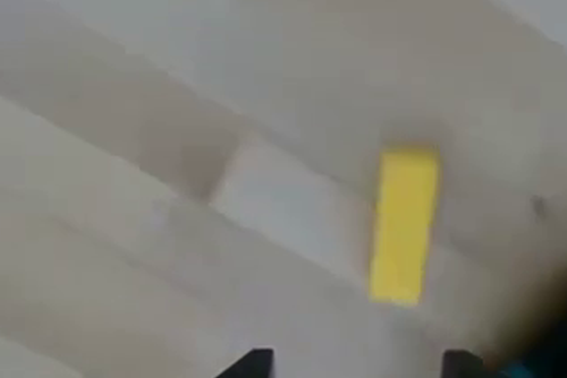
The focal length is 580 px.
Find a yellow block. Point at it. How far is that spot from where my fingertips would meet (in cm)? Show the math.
Where the fingertips would meet: pixel (362, 375), depth ≈ 10.9 cm
Yellow block: pixel (408, 185), depth ≈ 26.4 cm
Forward = object depth − fingertip depth = 26.4 − 10.9 = 15.5 cm
Right of the fingertips ≈ 3.6 cm
Down from the fingertips ≈ -5.9 cm
Straight-line distance = √(forward² + right² + down²) = √(15.5² + 3.6² + (-5.9)²) = 17.0 cm
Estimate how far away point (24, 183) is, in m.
0.290
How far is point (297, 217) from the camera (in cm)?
28.7
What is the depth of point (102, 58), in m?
0.254
